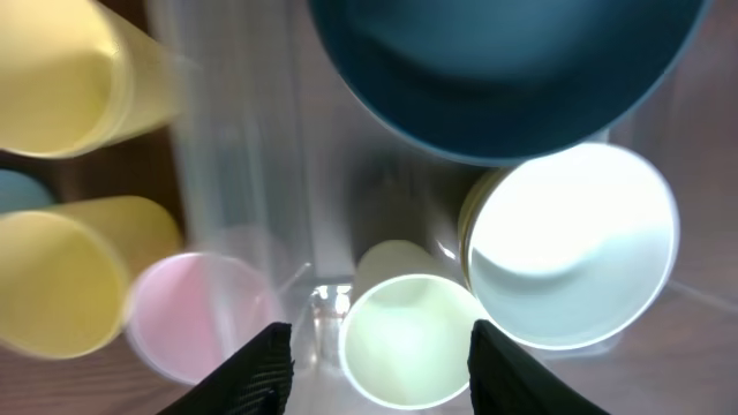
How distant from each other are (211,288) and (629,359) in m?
0.339

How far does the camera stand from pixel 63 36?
0.202 meters

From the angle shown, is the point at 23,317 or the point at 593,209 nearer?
the point at 23,317

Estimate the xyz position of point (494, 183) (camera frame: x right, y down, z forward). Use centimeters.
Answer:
(6.9, -1.4, 21.2)

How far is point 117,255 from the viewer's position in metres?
0.181

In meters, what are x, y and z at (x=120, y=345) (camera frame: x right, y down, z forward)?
(-0.192, 0.105, 0.283)

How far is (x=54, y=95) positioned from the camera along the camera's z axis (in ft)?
0.656

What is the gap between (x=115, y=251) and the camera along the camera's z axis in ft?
0.594

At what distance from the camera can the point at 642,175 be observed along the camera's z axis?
21.4 centimetres

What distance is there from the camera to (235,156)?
25.2 cm

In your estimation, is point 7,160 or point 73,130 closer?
point 73,130

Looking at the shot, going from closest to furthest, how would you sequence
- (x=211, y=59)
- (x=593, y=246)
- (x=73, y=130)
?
(x=73, y=130), (x=211, y=59), (x=593, y=246)

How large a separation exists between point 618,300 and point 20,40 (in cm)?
35.7

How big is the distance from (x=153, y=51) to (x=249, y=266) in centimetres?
14.9

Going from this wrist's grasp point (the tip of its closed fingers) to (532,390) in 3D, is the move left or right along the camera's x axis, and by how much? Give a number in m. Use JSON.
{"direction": "right", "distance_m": 0.026}

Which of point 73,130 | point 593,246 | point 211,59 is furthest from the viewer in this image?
point 593,246

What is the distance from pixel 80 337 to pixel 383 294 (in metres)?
0.185

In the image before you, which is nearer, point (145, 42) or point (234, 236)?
point (145, 42)

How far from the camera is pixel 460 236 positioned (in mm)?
239

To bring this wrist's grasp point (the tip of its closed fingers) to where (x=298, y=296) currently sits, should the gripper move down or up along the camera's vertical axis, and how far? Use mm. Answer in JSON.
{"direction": "down", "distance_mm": 33}

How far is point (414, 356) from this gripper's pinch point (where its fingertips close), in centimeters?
15.5

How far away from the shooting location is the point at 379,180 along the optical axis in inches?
10.28

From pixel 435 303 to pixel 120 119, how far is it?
22.6cm

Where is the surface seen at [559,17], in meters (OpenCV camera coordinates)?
(0.101, -0.103, 0.200)

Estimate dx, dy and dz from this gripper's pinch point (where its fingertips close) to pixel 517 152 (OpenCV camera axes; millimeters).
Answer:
(66, -59, 72)

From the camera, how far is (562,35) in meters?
0.199

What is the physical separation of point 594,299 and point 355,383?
0.164 m
